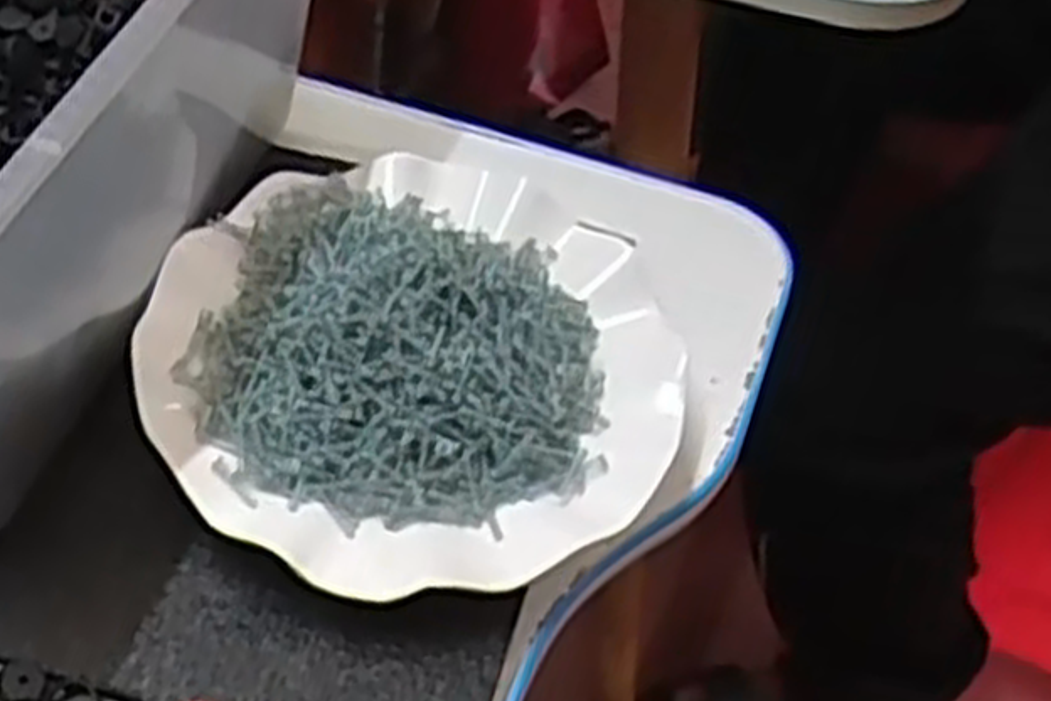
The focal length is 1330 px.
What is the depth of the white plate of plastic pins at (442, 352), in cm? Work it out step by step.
Edge pixels: (132, 378), (684, 378)
Actual span ≈ 18.7 cm
Apparent span = 684 - 132 = 552 px
Depth = focal length * actual span / apparent span = 1330 * 18.7 / 552 = 45.1 cm
